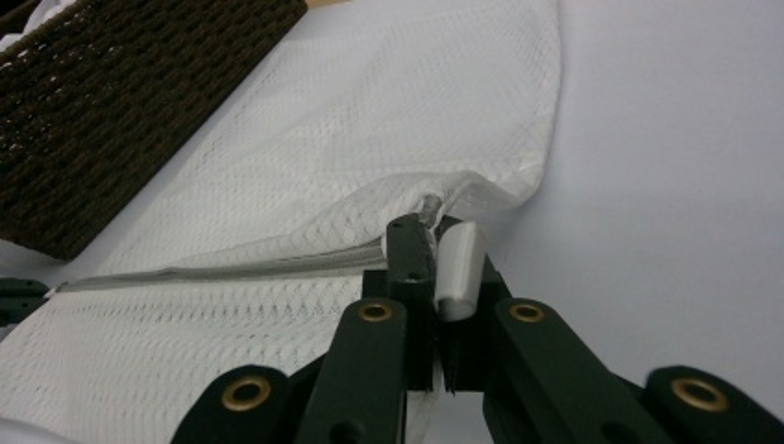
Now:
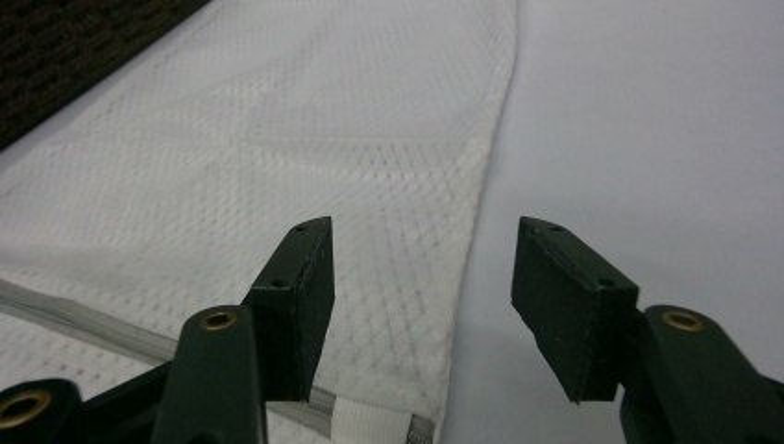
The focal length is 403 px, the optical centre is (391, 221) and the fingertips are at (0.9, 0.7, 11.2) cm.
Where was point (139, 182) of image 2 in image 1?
[238, 221]
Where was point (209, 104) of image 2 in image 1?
[287, 146]
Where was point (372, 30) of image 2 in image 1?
[421, 58]
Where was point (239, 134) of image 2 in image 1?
[317, 171]
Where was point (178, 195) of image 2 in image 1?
[273, 230]
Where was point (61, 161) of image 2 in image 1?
[175, 210]
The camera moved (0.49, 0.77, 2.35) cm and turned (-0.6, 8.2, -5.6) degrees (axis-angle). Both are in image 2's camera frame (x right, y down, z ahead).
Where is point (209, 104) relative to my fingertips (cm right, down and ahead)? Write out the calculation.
Same point in image 1: (287, 146)
Lens distortion: small
Corrected for the turn = (287, 146) rotated by (0.6, -8.2, 5.6) degrees = (231, 125)
Shift in x = 231 - 209 = 22 px
Pixels from centre = 231 - 391 = -160 px
Depth = (focal length × move right - pixels from centre × move ahead) / shift = (403 × 0.49 - (-160) × 2.35) / 22 = (197.47 - (-376)) / 22 = 573.47 / 22 = 26.1 cm
Right of the camera = (x - centre x) × depth / focal length = (209 - 391) × 26.1 / 403 = -11.8 cm
Down from the camera = (y - centre y) × depth / focal length = (104 - 221) × 26.1 / 403 = -7.6 cm
Offset = (right, down, depth) - fingertips = (-11.8, -7.6, 26.1) - (0.9, 0.7, 11.2) = (-12.7, -8.3, 14.9) cm
Between the fingers? no
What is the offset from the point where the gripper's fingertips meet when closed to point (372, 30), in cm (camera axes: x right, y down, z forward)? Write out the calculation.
Same point in image 1: (421, 58)
Lens distortion: small
Corrected for the turn = (421, 58) rotated by (0.6, -8.2, 5.6) degrees = (379, 54)
Shift in y = 54 - 30 = 24 px
Pixels from centre = 54 - 221 = -167 px
Depth = (focal length × move down - pixels from centre × move ahead) / shift = (403 × 0.77 - (-167) × 2.35) / 24 = (310.31 - (-392.45)) / 24 = 702.76 / 24 = 29.3 cm
Right of the camera = (x - centre x) × depth / focal length = (372 - 391) × 29.3 / 403 = -1.4 cm
Down from the camera = (y - centre y) × depth / focal length = (30 - 221) × 29.3 / 403 = -13.9 cm
Offset = (right, down, depth) - fingertips = (-1.4, -13.9, 29.3) - (0.9, 0.7, 11.2) = (-2.3, -14.6, 18.1) cm
Between the fingers? no
